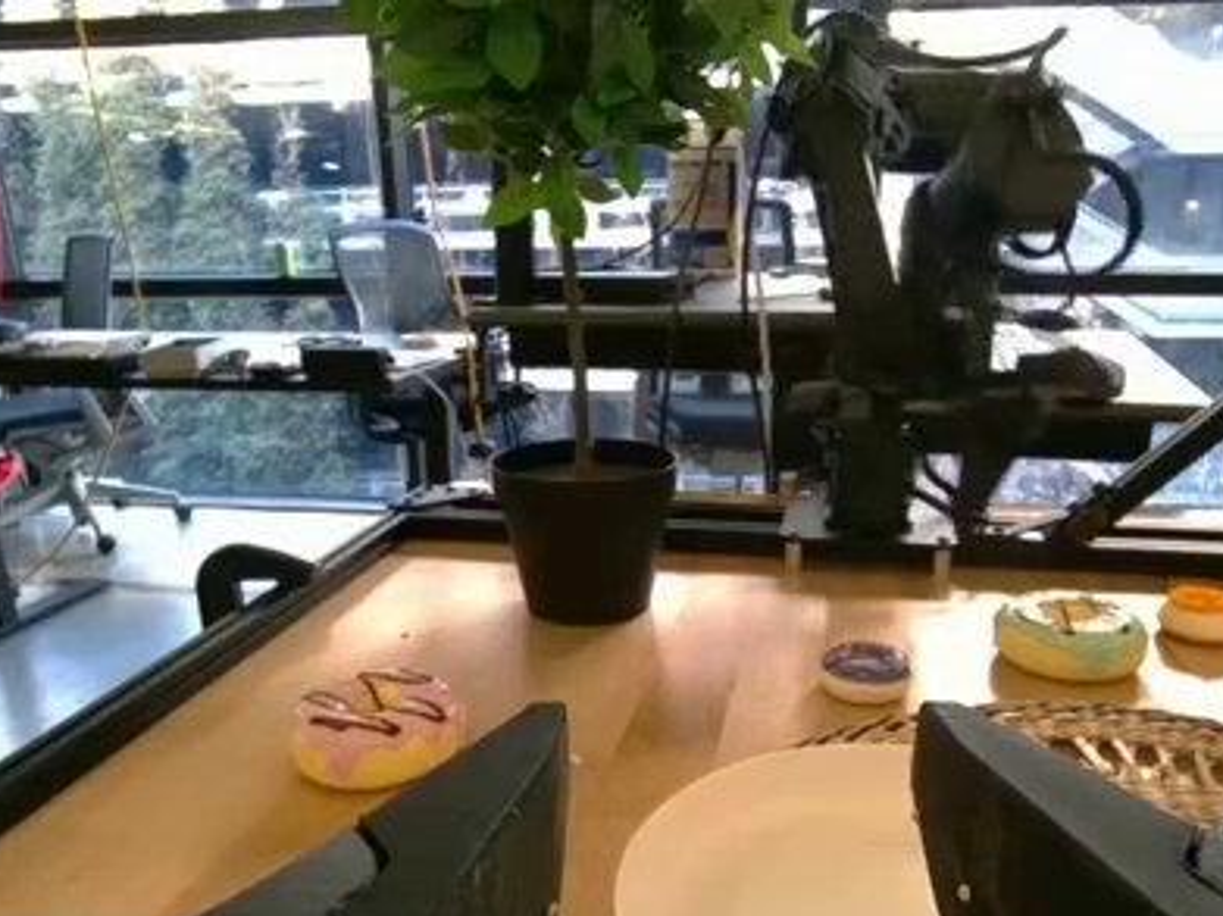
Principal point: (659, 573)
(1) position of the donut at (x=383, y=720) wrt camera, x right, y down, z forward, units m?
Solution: (-0.120, 0.063, 0.438)
